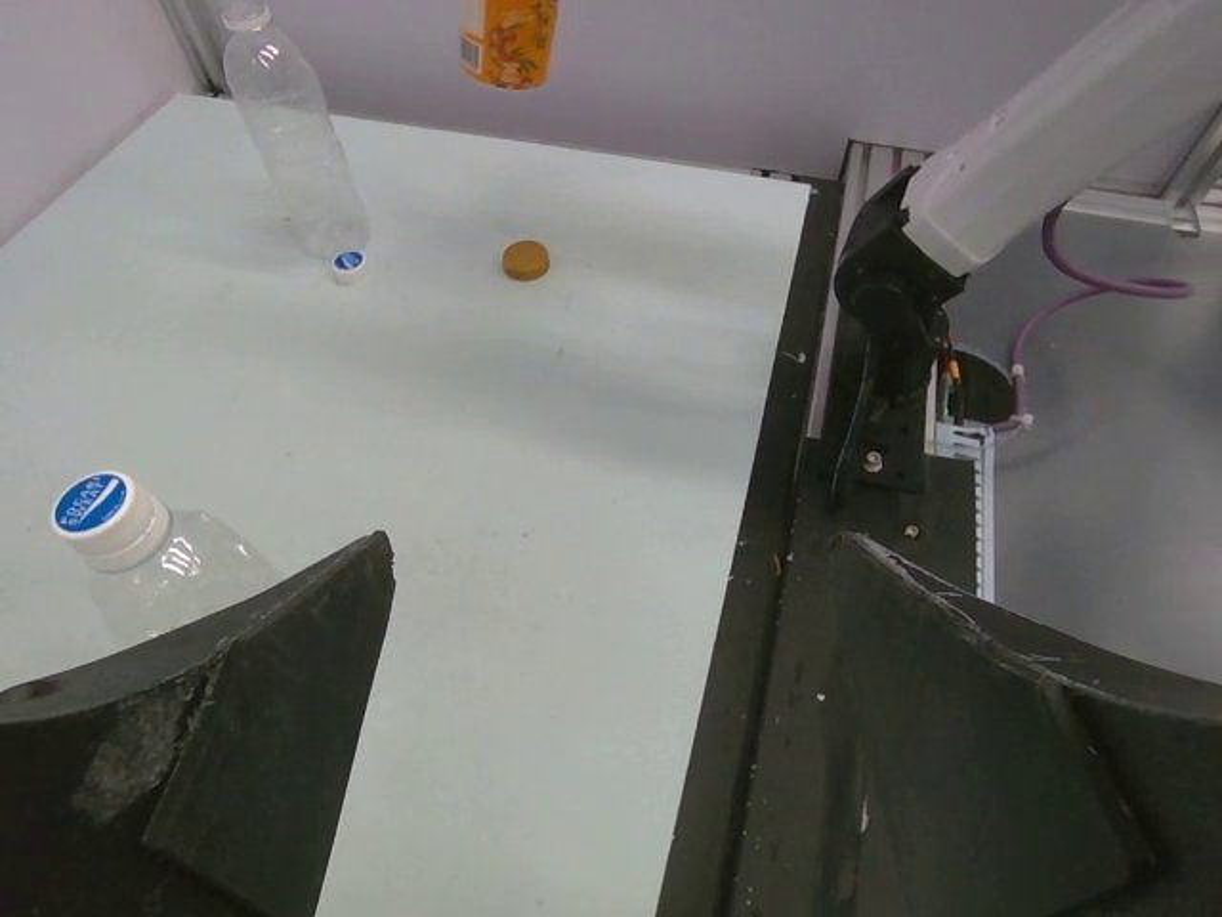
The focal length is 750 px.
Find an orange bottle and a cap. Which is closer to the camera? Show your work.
Orange bottle: pixel (506, 33), depth ≈ 48.8 cm
Cap: pixel (107, 516), depth ≈ 26.0 cm
Comparison: 26.0 < 48.8
Closer: cap
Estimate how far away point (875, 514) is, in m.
0.493
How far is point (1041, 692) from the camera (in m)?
0.076
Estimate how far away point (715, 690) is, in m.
0.437
